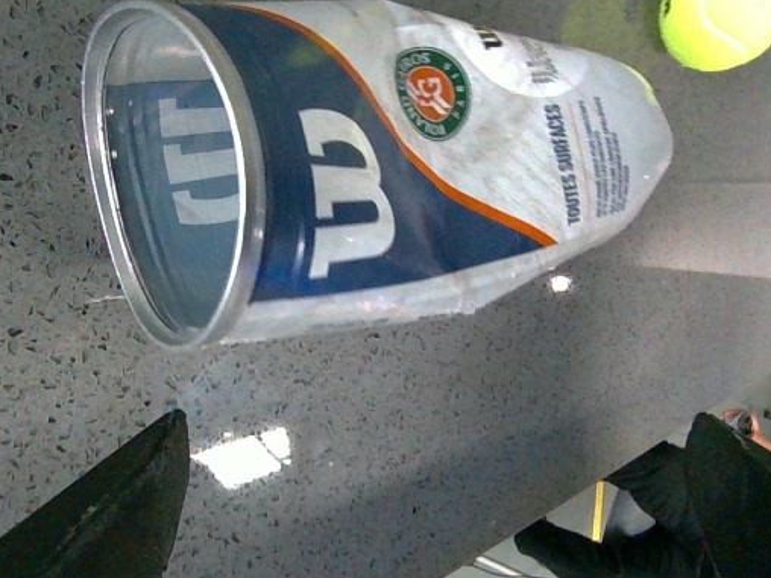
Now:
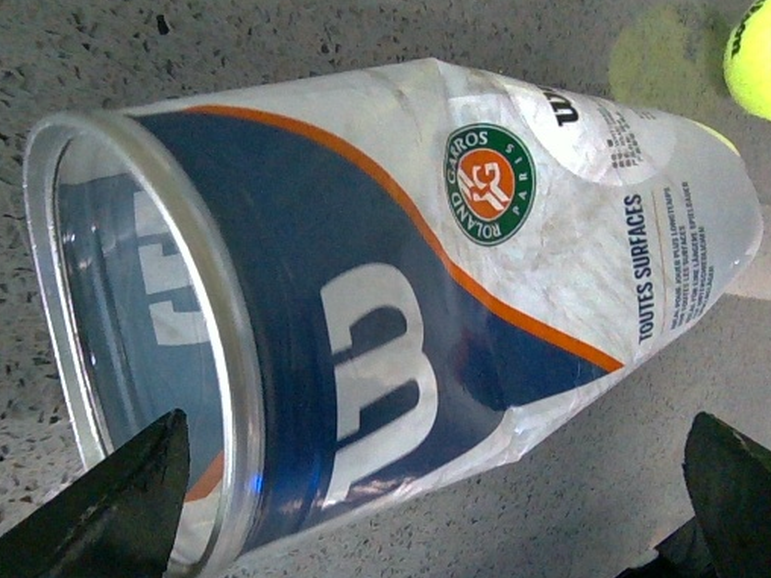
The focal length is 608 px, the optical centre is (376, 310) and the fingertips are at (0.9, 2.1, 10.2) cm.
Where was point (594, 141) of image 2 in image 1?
[516, 62]
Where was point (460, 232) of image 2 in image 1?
[411, 126]
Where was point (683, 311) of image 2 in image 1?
[606, 202]
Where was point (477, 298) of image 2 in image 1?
[427, 177]
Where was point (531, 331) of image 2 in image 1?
[475, 209]
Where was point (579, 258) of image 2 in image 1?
[511, 154]
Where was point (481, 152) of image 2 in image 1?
[425, 69]
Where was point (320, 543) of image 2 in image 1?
[327, 415]
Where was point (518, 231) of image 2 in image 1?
[459, 131]
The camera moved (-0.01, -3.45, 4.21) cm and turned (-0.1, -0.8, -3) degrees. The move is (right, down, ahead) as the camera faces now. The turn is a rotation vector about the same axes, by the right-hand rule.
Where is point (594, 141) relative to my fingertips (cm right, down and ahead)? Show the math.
Same point in image 1: (516, 62)
Lens distortion: small
With the camera's turn undone = (516, 62) rotated by (0.1, 0.8, 3) degrees = (538, 68)
Parallax in y = 68 - 141 = -73 px
Pixels from centre = 68 - 310 = -242 px
Depth = (focal length · move down - pixels from centre · move ahead) / parallax = (608 · (-3.45) - (-242) · 4.21) / (-73) = (-2097.6 - (-1018.82)) / (-73) = -1078.78 / (-73) = 14.8 cm
Right of the camera = (x - centre x) · depth / focal length = (594 - 376) · 14.8 / 608 = 5.3 cm
Down from the camera = (y - centre y) · depth / focal length = (141 - 310) · 14.8 / 608 = -4.1 cm
Offset = (right, down, depth) - fingertips = (5.3, -4.1, 14.8) - (0.9, 2.1, 10.2) = (4.4, -6.2, 4.6) cm
Would closing now pinch that exact spot? no
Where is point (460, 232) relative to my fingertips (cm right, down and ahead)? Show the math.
Same point in image 1: (411, 126)
Lens distortion: small
With the camera's turn undone = (411, 126) rotated by (0.1, 0.8, 3) degrees = (429, 127)
Parallax in y = 127 - 232 = -105 px
Pixels from centre = 127 - 310 = -183 px
Depth = (focal length · move down - pixels from centre · move ahead) / parallax = (608 · (-3.45) - (-183) · 4.21) / (-105) = (-2097.6 - (-770.43)) / (-105) = -1327.17 / (-105) = 12.6 cm
Right of the camera = (x - centre x) · depth / focal length = (460 - 376) · 12.6 / 608 = 1.7 cm
Down from the camera = (y - centre y) · depth / focal length = (232 - 310) · 12.6 / 608 = -1.6 cm
Offset = (right, down, depth) - fingertips = (1.7, -1.6, 12.6) - (0.9, 2.1, 10.2) = (0.8, -3.7, 2.4) cm
Would closing now pinch that exact spot? no
